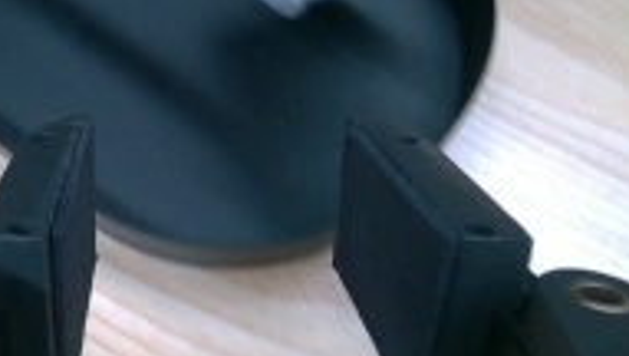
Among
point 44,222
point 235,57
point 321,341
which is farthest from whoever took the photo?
point 235,57

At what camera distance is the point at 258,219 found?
0.222m

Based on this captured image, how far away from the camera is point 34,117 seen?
0.225m

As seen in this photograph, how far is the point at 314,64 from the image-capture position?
239 millimetres

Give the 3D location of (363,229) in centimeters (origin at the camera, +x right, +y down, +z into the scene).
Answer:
(0.6, 0.7, 10.0)

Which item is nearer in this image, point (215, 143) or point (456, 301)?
point (456, 301)

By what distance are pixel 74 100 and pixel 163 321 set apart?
79 mm

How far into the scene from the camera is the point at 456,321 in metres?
0.082

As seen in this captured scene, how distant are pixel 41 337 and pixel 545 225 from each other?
18.3cm

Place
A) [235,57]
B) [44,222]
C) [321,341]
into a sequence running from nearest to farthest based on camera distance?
[44,222], [321,341], [235,57]

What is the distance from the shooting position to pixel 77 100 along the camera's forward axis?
22.8 centimetres

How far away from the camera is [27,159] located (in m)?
0.087

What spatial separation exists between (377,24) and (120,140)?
0.093 m

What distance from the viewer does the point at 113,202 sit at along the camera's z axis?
0.720 ft

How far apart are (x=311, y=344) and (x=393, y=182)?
0.425 ft

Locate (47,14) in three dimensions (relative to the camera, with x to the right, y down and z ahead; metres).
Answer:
(-0.093, -0.057, 0.236)

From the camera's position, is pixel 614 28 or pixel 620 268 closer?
pixel 620 268

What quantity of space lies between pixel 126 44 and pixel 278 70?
5.2 centimetres

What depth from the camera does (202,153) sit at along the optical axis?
0.743 feet

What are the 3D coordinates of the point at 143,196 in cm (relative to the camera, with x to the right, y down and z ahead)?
(-5.4, 0.6, 22.1)

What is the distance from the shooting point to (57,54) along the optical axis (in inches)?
9.13
